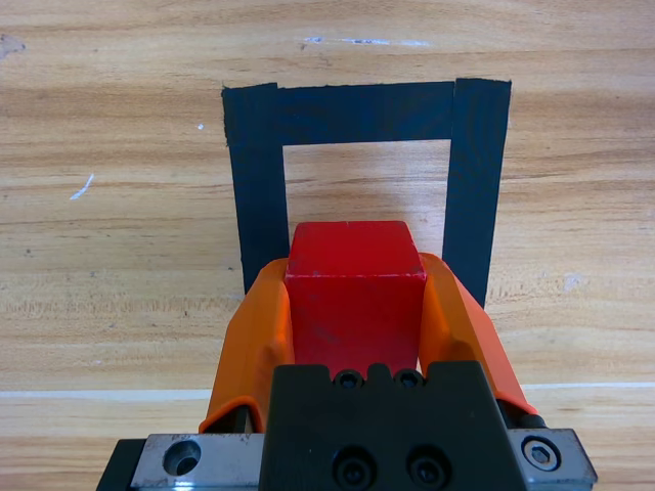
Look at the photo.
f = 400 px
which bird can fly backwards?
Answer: the hummingbird
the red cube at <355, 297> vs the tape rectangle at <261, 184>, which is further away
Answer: tape rectangle
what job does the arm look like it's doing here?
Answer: picking or placing a block
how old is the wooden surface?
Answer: can't tell from the photo
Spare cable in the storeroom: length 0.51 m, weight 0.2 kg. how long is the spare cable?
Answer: 0.51 m
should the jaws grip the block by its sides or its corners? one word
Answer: Sides
